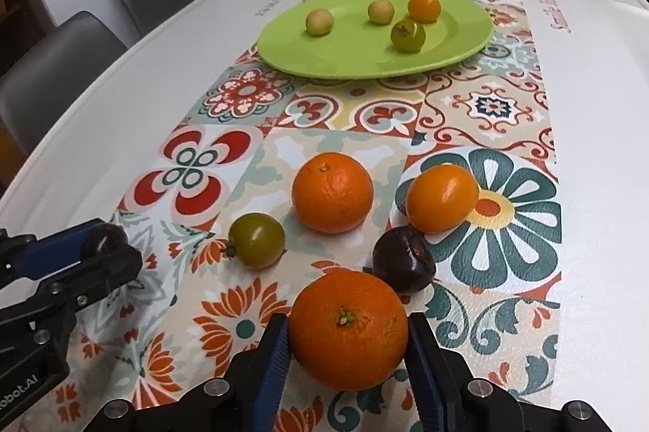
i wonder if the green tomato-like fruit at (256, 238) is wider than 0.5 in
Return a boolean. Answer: true
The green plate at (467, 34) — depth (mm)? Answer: Around 250 mm.
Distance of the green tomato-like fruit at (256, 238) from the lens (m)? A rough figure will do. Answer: 0.16 m or so.
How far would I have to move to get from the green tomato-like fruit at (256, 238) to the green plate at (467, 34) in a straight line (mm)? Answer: Straight line: 240 mm.
